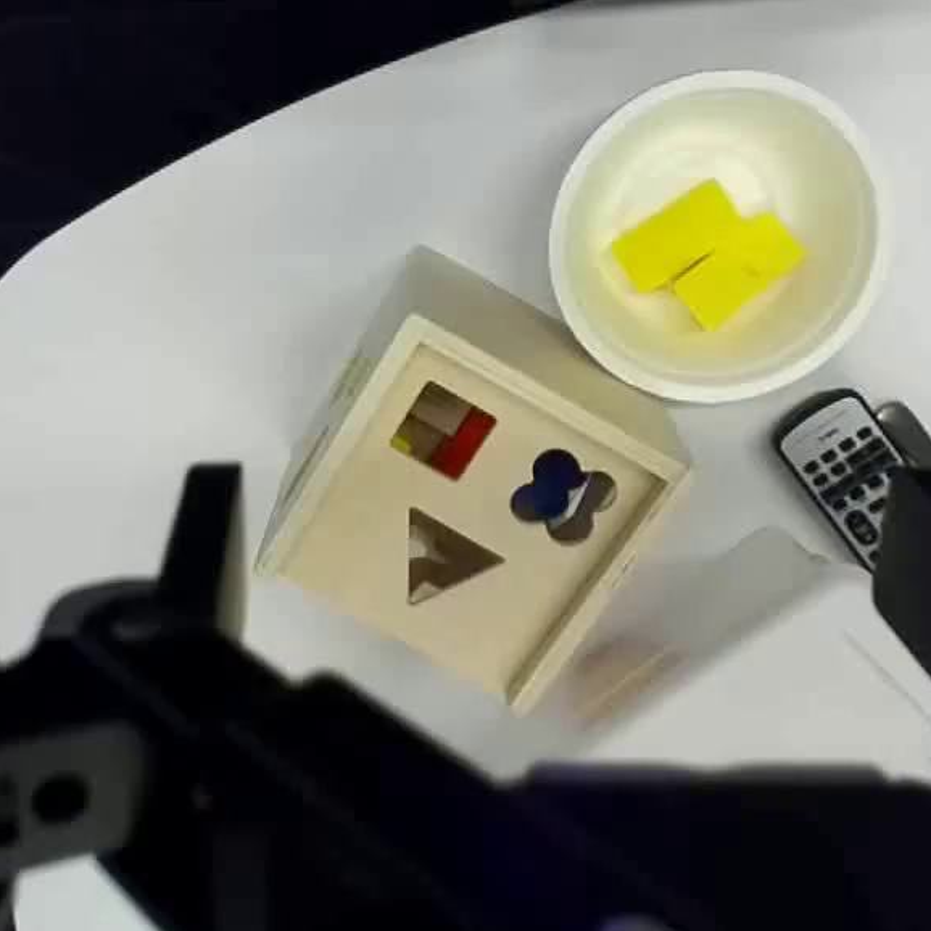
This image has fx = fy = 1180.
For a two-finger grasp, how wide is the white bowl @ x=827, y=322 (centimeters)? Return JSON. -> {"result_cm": 14.8}
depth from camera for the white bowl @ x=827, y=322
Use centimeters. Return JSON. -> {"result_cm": 53.4}
